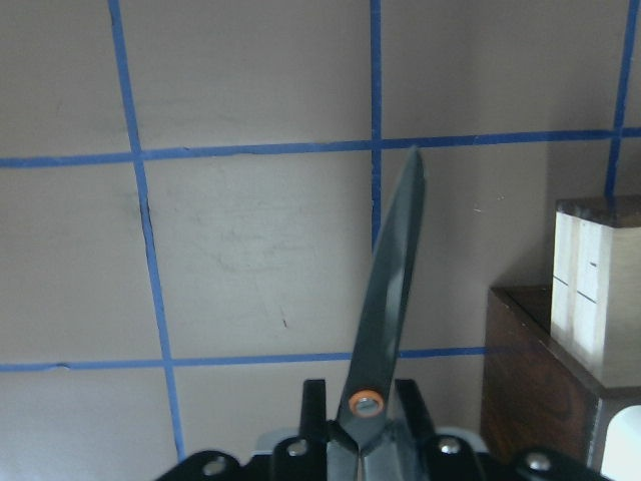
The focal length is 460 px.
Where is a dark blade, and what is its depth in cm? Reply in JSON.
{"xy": [373, 363], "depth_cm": 14.2}
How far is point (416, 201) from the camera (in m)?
0.124
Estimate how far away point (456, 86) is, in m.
0.453
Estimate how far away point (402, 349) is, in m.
0.533
